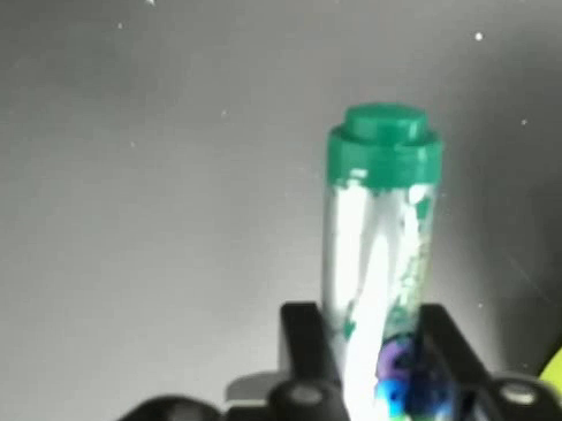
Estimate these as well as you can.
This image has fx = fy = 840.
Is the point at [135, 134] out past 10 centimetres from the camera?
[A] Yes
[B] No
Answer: A
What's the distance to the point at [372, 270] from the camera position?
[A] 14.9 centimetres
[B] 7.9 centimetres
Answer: A
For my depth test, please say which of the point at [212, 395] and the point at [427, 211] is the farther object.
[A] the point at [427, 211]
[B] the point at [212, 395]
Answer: B
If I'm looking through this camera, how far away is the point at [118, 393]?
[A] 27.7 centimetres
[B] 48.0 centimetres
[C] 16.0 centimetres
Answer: A
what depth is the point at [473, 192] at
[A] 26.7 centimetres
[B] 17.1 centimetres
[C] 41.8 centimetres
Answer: A
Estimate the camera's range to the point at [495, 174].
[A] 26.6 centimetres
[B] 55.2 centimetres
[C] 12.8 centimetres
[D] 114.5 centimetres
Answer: A
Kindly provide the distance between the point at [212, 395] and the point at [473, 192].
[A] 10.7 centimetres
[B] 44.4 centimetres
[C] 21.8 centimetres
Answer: A
